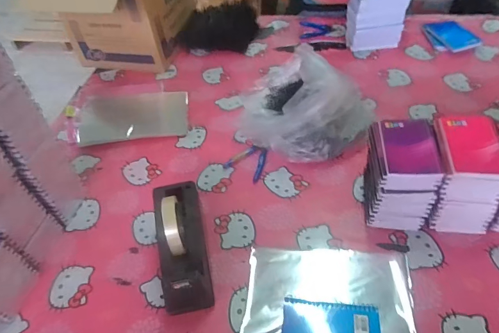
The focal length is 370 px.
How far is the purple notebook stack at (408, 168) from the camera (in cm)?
65.2
